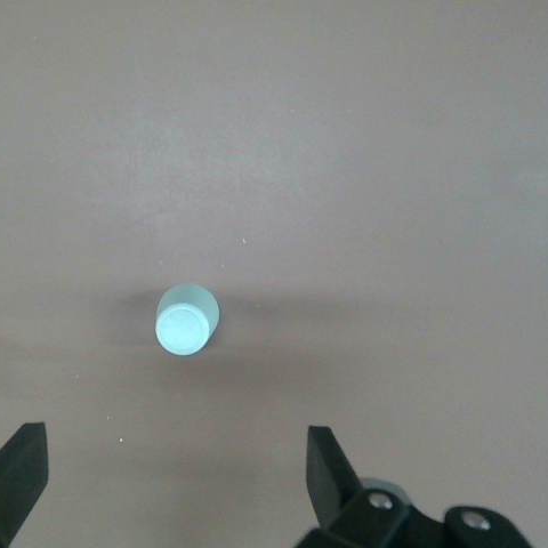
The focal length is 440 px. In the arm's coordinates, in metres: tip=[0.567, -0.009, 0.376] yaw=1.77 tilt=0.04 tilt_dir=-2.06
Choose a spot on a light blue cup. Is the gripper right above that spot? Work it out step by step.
Light blue cup: pixel (188, 313)
Where the gripper would land: (206, 299)
Gap right in the image ~ -0.018 m
Gap up in the image ~ -0.008 m
Image right, in the arm's axes = (cos(yaw), sin(yaw)) = (cos(1.77), sin(1.77)) = (-0.198, 0.980)
Image up, in the arm's axes = (-sin(yaw), cos(yaw)) = (-0.980, -0.198)
Move = gap right * image right + gap up * image up = -0.018 * (-0.198, 0.980) + (-0.008) * (-0.980, -0.198) = (0.011, -0.016) m
New position = tip + move = (0.567, -0.009) + (0.011, -0.016) = (0.578, -0.025) m
Distance to move = sqrt(0.011**2 + (-0.016)**2) = 0.019 m
Lined up (within 0.02 m)? 0.019 < 0.02, so yes
